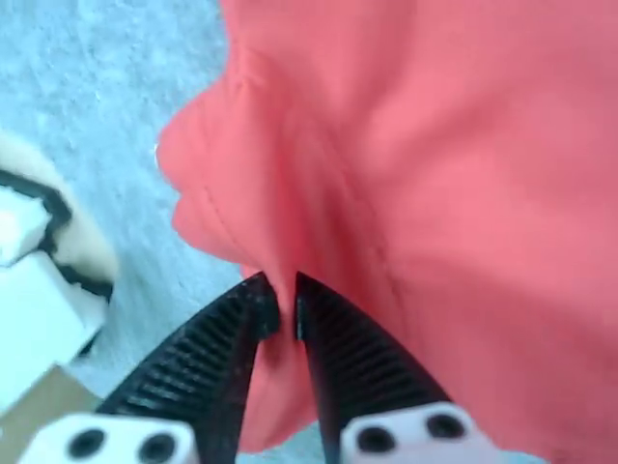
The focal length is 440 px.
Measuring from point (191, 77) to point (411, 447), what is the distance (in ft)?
0.377

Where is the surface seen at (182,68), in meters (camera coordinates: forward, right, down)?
(0.134, -0.037, -0.048)

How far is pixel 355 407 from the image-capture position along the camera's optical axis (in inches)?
3.29

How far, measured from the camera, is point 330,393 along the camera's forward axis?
0.087m

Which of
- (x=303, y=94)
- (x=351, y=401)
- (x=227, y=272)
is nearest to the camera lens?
(x=351, y=401)

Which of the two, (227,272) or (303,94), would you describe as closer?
(303,94)

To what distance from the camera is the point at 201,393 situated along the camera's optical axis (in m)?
0.086

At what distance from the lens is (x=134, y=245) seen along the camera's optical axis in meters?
0.183

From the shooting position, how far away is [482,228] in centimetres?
12.4

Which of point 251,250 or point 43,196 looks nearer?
point 251,250

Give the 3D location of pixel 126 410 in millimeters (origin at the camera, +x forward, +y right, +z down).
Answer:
(82, -33, 34)

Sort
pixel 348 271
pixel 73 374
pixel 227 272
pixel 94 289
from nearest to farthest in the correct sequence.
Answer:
pixel 348 271
pixel 227 272
pixel 94 289
pixel 73 374

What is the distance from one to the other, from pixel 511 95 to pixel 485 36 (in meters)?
0.015

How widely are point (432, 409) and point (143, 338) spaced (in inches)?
6.69

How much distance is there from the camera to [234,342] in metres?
0.101

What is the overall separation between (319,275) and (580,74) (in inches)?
3.46

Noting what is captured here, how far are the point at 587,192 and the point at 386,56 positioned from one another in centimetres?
6.1

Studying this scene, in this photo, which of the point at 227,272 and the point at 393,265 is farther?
the point at 227,272

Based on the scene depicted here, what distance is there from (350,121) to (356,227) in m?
0.034

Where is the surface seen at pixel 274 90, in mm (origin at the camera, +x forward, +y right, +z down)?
(120, -8, -37)

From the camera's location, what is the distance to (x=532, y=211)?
11.7cm

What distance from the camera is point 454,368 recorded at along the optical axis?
15.0cm

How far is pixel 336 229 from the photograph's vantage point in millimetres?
138
